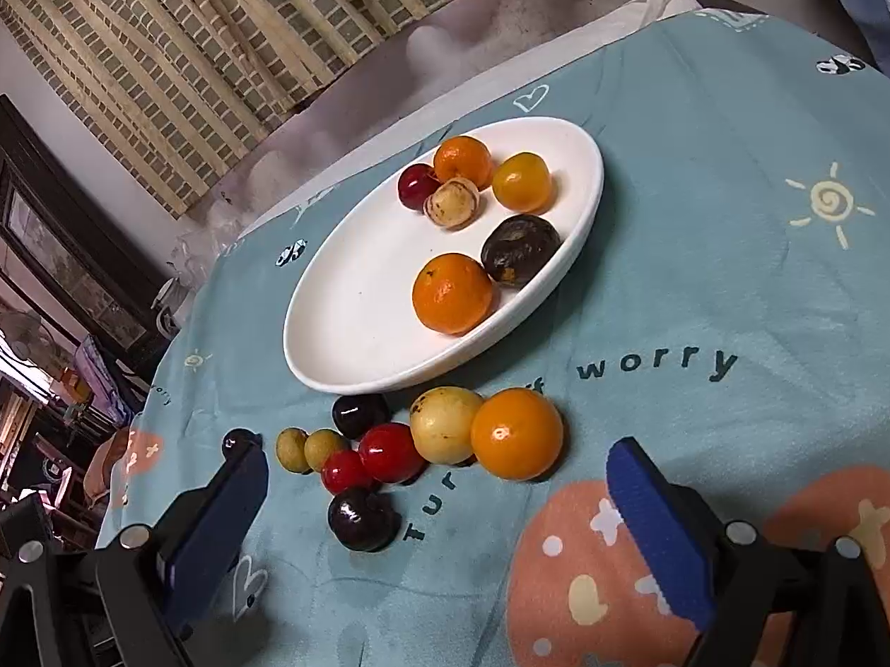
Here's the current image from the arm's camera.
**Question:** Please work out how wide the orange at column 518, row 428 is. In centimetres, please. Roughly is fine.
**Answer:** 4 cm.

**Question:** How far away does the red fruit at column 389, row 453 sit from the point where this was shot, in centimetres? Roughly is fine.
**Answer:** 20 cm.

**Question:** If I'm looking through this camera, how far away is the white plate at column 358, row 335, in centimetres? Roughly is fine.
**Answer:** 31 cm.

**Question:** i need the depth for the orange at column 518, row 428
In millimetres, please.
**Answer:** 158 mm.

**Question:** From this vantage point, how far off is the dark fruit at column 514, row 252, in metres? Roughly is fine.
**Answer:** 0.22 m.

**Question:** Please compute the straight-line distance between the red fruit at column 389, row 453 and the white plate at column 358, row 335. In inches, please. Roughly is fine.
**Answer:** 5 in.

